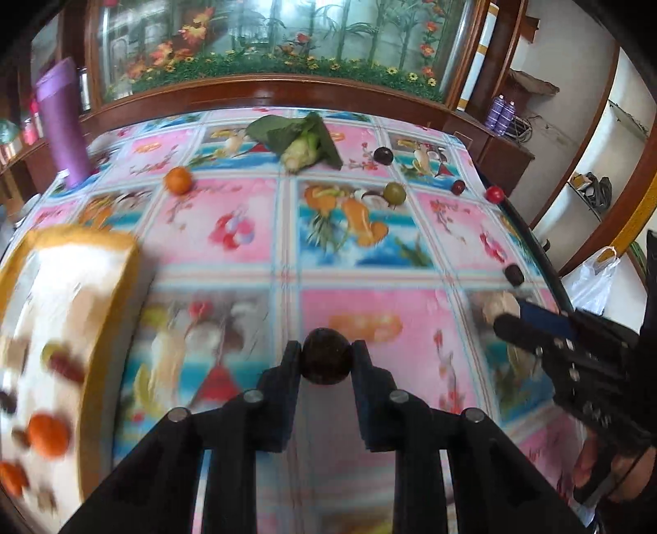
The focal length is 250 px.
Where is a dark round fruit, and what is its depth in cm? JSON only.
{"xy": [325, 370], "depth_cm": 11.2}
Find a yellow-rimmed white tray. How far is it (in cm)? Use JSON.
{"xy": [111, 284], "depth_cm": 11.6}
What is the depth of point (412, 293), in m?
0.195
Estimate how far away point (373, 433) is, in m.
0.067
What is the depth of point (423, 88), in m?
0.888
